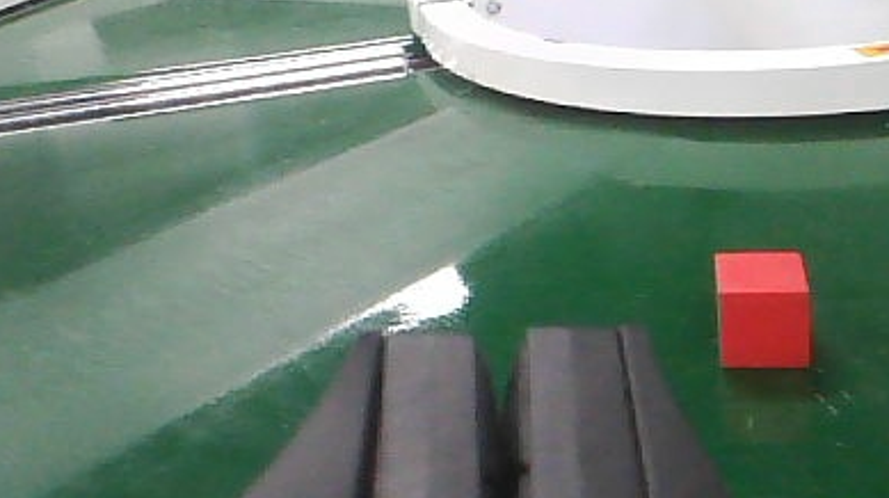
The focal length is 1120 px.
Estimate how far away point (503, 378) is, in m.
0.464
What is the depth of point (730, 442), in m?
0.410
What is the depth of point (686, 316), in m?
0.497
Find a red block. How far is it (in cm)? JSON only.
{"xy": [762, 284], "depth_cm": 44.8}
